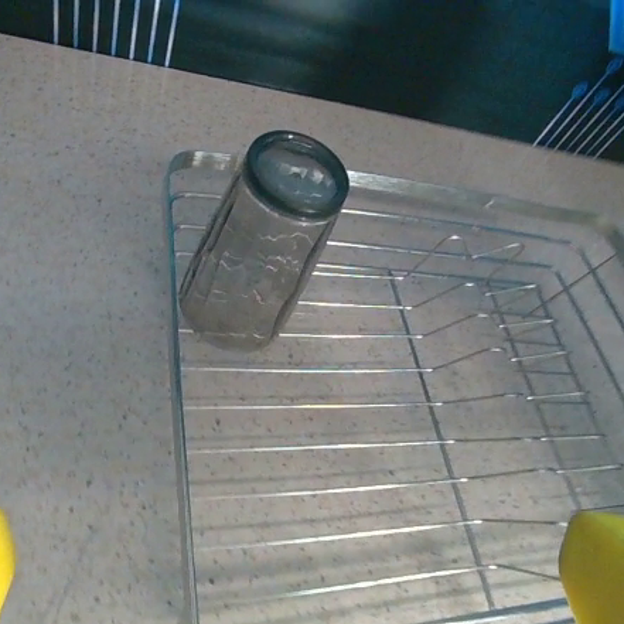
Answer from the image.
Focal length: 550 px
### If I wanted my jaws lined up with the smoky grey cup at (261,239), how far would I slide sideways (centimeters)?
left by 1.4 cm

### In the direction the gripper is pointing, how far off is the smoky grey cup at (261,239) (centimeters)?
23.4 cm

